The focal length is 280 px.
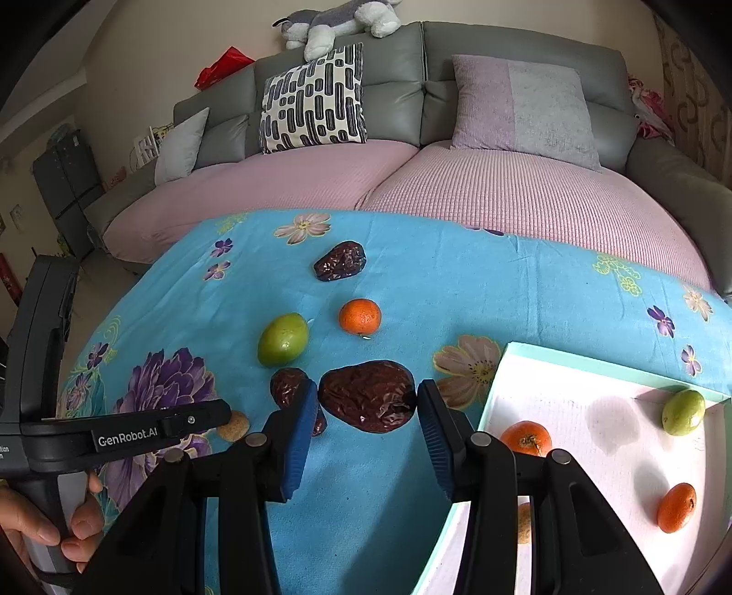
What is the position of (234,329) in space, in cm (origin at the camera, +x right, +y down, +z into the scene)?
(-13.8, 1.5, 27.4)

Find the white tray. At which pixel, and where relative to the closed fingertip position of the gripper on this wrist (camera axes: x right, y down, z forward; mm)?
[572, 362], offset (150, -2, 32)

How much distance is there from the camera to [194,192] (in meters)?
0.71

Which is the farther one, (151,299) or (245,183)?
(245,183)

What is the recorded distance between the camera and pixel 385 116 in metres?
0.75

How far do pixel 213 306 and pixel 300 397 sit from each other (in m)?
0.25

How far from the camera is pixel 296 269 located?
0.32m

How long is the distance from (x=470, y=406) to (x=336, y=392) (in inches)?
4.45

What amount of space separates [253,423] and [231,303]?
158 millimetres

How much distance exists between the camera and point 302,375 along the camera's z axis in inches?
7.69

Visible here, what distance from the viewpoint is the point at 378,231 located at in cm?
34.6

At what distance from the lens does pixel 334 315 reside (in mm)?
267

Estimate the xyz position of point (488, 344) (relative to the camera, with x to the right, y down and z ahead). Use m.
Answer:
(0.103, 0.025, 0.217)

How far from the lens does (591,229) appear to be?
1.014ft

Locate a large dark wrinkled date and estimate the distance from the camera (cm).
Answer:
(368, 402), 11.5 cm

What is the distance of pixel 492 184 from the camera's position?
0.42 metres

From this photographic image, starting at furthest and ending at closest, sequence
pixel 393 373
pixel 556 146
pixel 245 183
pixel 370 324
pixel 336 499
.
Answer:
pixel 245 183 > pixel 556 146 > pixel 370 324 > pixel 336 499 > pixel 393 373

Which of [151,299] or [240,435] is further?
[151,299]

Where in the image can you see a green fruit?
(682, 412)

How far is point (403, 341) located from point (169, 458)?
7.75 inches
